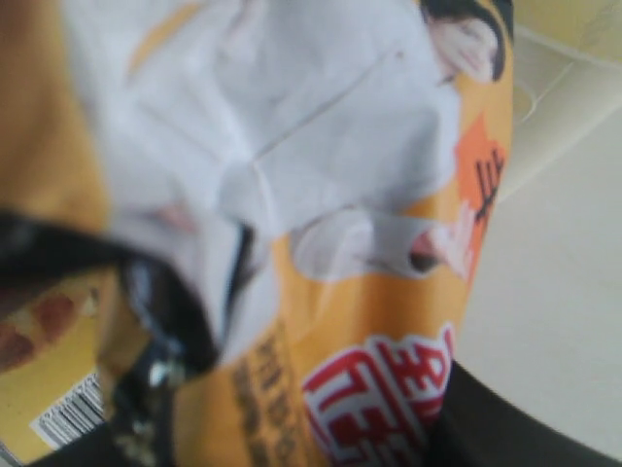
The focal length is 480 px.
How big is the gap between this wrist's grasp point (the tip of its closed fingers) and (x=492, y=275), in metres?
0.238

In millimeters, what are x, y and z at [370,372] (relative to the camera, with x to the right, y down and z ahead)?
(9, 22, 68)

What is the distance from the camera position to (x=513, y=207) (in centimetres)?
35.5

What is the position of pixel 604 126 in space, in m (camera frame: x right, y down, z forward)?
(0.251, -0.075, 0.413)

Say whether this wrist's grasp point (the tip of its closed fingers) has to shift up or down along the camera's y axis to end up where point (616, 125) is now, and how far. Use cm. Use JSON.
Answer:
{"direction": "up", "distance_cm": 10.9}

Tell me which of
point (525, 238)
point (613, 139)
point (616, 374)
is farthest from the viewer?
point (613, 139)

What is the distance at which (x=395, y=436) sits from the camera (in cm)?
6.6

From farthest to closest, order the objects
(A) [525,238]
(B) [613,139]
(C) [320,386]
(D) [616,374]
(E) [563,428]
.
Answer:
(B) [613,139] → (A) [525,238] → (D) [616,374] → (E) [563,428] → (C) [320,386]

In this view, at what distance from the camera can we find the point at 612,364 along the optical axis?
0.306 m

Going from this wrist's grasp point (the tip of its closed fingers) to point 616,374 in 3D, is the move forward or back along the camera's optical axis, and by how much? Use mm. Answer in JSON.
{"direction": "forward", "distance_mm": 183}

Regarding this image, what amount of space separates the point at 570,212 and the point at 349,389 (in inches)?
13.76

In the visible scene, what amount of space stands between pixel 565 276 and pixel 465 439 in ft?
1.026

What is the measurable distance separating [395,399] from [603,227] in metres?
0.357

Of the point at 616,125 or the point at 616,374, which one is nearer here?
the point at 616,374

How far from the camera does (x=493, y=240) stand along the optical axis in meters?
0.337

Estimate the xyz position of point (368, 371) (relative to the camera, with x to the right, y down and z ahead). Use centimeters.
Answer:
(0.8, 2.2, 6.8)

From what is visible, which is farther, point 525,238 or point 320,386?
point 525,238

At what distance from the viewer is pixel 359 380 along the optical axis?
2.67 inches

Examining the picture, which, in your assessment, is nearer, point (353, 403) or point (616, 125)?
point (353, 403)

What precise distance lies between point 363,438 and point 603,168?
40.1 centimetres

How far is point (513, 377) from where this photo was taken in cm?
29.2

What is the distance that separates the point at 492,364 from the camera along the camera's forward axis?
0.963 feet

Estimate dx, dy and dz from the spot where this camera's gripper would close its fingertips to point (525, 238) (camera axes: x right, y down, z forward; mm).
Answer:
(153, -15, 222)

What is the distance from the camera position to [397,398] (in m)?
0.067

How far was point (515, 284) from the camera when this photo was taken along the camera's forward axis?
1.060 feet

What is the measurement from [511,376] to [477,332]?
1.21 inches

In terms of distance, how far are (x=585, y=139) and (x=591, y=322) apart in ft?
0.535
